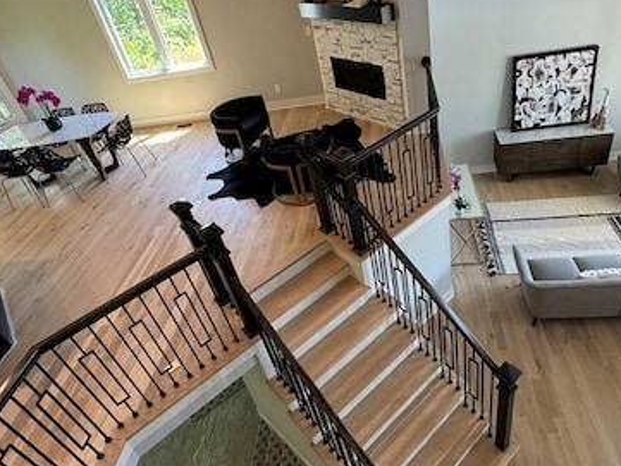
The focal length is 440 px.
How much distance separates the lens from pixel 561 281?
159 inches

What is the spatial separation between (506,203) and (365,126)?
2311mm

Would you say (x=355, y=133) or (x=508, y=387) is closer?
(x=508, y=387)

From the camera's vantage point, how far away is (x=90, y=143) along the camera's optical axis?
5694 millimetres

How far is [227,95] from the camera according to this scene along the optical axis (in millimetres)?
6992

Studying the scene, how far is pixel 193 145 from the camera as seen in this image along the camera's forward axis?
650 cm

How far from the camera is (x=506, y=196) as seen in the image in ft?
20.1

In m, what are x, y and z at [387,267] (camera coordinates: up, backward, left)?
(-0.28, -3.76, -0.69)

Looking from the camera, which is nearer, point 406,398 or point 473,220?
point 406,398

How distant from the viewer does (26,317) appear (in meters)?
4.04

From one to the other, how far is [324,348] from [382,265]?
0.84m

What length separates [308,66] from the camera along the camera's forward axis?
21.5 feet

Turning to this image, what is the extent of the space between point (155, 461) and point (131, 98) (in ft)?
17.6

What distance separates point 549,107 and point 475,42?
1474 mm

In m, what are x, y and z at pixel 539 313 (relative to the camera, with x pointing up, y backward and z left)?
(-0.80, -4.25, -2.31)

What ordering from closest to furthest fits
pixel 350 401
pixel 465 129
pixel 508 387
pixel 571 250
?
pixel 508 387 → pixel 350 401 → pixel 571 250 → pixel 465 129

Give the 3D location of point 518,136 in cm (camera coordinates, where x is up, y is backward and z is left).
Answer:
(141, -601, -304)

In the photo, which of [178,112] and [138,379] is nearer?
[138,379]

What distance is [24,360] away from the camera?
2.21 metres

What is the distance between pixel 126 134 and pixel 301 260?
3367 millimetres

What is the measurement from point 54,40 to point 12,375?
644cm

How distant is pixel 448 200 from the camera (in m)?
4.17

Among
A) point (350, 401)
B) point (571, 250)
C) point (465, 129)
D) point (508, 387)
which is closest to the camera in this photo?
point (508, 387)
